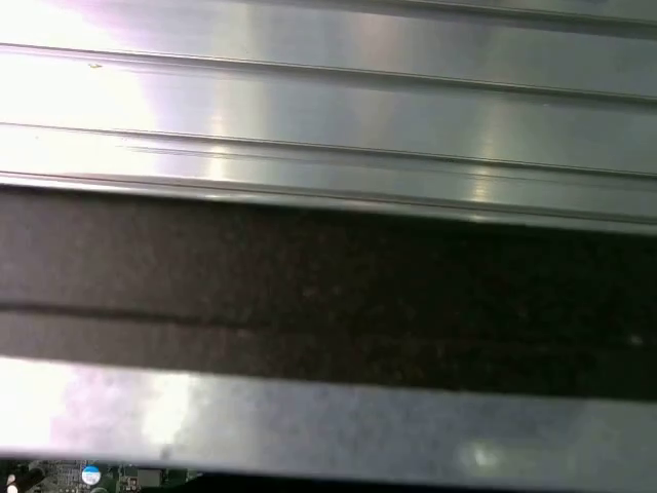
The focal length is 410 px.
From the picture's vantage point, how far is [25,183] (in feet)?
0.690

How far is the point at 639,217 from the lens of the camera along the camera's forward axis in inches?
8.29

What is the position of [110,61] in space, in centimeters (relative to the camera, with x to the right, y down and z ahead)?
(-11.0, -9.8, 20.4)

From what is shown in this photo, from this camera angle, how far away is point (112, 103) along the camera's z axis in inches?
8.11

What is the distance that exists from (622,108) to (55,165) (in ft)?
0.963

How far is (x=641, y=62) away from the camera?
20.4cm

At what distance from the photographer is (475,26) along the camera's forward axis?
206 mm

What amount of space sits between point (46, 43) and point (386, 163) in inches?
7.18

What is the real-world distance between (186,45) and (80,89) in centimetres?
5.9

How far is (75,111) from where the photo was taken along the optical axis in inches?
8.11

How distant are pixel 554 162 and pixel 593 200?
0.097 feet

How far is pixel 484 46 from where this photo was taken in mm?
205

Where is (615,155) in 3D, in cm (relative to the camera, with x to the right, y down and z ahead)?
(14.9, -5.1, 20.8)

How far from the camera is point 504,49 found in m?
0.205

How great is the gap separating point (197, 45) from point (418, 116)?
0.117 metres

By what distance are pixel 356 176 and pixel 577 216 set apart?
118mm

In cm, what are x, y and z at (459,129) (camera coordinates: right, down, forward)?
(6.8, -6.4, 20.7)

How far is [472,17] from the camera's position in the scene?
8.10 inches
